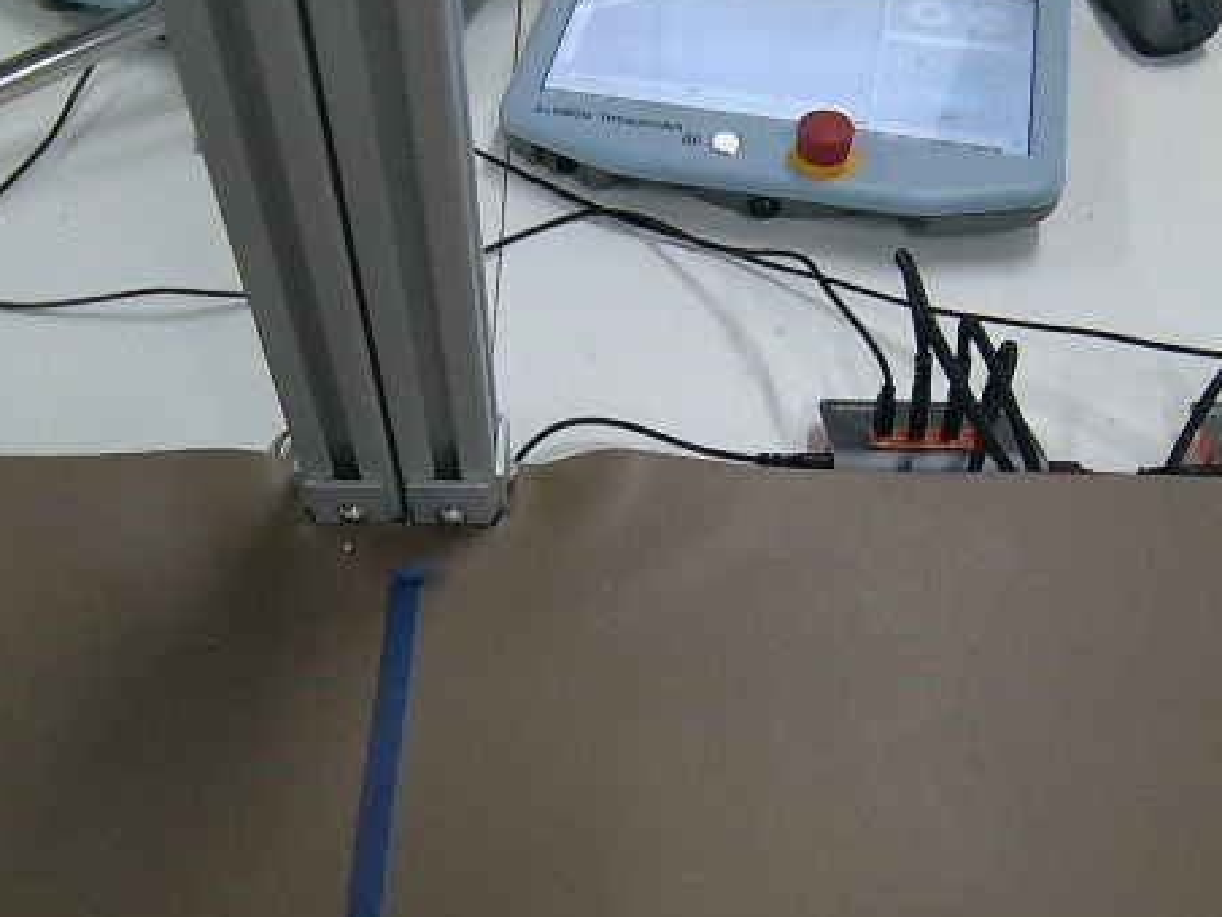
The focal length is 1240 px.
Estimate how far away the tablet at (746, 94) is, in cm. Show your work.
Actual size ≈ 30.5 cm
Edge pixels: (505, 94), (1064, 94)
Apparent size = 1064 - 505 = 559 px
Distance from the camera = focal length × actual size / apparent size = 1240 × 30.5 / 559 = 67.7 cm
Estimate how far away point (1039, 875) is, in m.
0.365
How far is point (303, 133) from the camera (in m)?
0.297
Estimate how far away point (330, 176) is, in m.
0.306
